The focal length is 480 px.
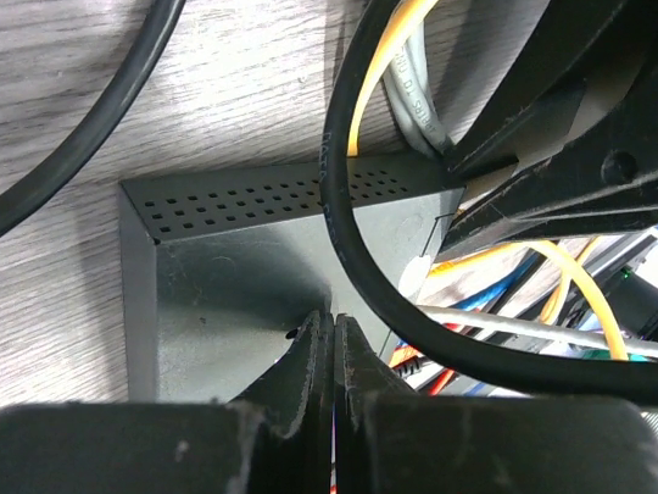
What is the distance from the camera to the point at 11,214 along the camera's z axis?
3.63 inches

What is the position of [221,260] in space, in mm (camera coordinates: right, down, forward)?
(-26, 3, 114)

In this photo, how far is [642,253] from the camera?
0.576 meters

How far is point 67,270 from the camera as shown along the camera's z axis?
0.118 metres

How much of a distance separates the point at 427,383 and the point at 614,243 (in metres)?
0.297

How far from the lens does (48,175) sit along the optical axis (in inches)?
3.77

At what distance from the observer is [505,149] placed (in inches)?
5.88

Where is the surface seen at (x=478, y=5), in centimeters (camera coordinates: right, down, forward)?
(4.8, -7.8, 15.4)

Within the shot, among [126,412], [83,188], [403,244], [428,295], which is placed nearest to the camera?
[126,412]

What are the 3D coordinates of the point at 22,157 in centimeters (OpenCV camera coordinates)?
(-6.2, -1.8, 9.7)

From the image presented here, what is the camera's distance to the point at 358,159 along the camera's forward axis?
0.495ft

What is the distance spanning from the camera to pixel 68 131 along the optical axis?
10.0 cm

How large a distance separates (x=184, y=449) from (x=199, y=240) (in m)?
0.079

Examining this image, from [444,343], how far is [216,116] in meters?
0.077

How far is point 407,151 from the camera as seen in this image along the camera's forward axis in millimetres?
166

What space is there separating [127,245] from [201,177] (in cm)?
2.5

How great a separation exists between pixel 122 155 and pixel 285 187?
0.137 feet

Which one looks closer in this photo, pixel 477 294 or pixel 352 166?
pixel 352 166

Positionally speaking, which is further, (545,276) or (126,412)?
(545,276)

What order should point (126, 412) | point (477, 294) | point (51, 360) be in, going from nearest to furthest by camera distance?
point (126, 412)
point (51, 360)
point (477, 294)

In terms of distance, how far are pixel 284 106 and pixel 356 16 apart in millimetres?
30

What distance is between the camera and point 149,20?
96mm

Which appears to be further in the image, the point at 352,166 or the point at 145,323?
the point at 352,166
